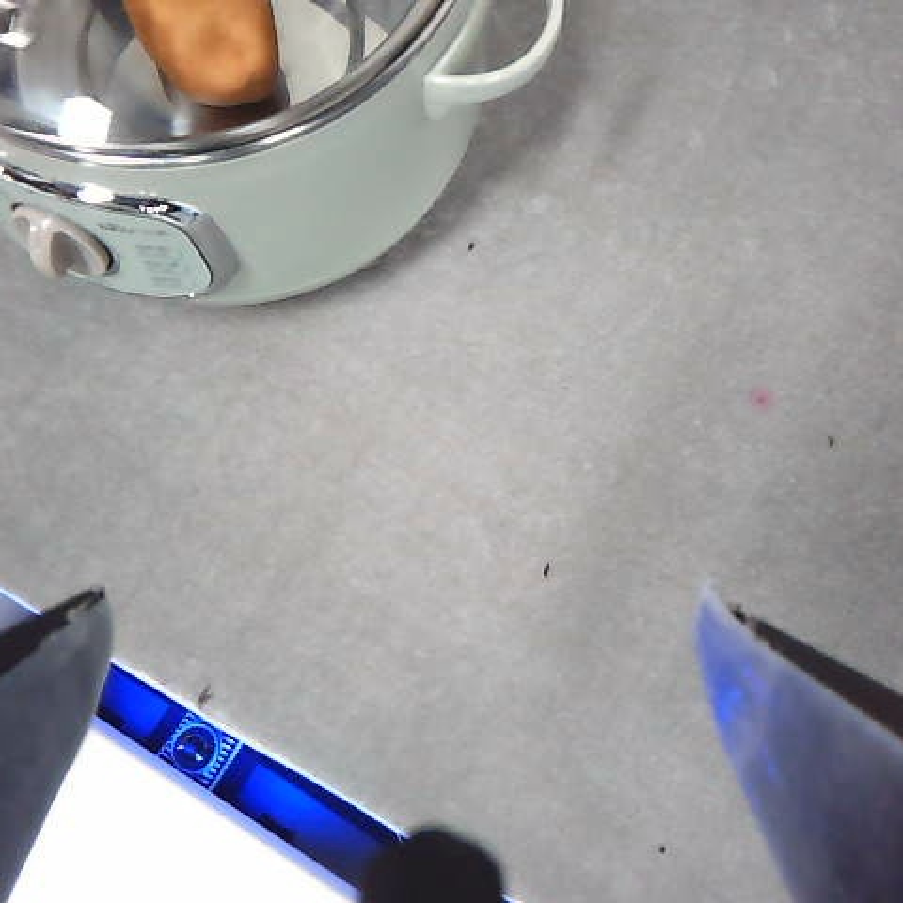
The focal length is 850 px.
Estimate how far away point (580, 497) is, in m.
0.40
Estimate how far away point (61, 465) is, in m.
0.40
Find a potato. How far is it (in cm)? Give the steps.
Location: (204, 47)
Edge pixels: (149, 54), (277, 54)
Span in the image = 277 - 149 = 128 px
Physical span ~ 5.2 cm
Depth = focal length * physical span / span in the image = 850 * 5.2 / 128 = 34.5 cm
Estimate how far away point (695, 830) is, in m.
0.37
